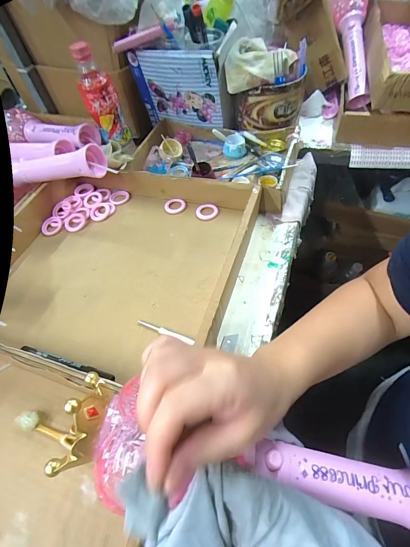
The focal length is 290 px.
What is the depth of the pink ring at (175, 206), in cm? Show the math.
Endpoints: (164, 206), (186, 206)
Physical span ~ 4.0 cm
Span in pixels = 186 - 164 = 22 px
Distance = focal length * physical span / span in pixels = 290 * 4.0 / 22 = 52.7 cm
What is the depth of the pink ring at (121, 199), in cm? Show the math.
Endpoints: (109, 198), (130, 198)
Physical span ~ 3.9 cm
Span in pixels = 130 - 109 = 21 px
Distance = focal length * physical span / span in pixels = 290 * 3.9 / 21 = 53.9 cm
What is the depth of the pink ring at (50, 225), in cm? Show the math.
Endpoints: (41, 226), (62, 226)
Physical span ~ 3.8 cm
Span in pixels = 62 - 41 = 21 px
Distance = focal length * physical span / span in pixels = 290 * 3.8 / 21 = 52.5 cm
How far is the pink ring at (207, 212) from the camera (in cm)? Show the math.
Endpoints: (195, 212), (218, 212)
Physical span ~ 4.0 cm
Span in pixels = 218 - 195 = 23 px
Distance = focal length * physical span / span in pixels = 290 * 4.0 / 23 = 50.4 cm
